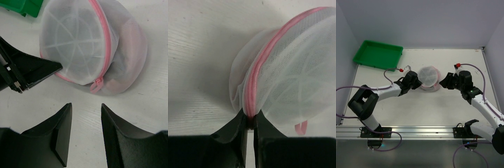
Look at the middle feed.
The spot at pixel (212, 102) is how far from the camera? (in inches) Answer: 7.5 inches
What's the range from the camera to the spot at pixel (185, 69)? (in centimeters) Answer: 16.6 centimeters
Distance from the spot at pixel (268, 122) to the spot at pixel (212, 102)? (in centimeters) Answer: 11.6 centimeters
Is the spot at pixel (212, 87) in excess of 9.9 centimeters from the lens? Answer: yes
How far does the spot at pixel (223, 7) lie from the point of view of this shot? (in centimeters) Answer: 18.0 centimeters
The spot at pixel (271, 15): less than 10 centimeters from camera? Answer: no
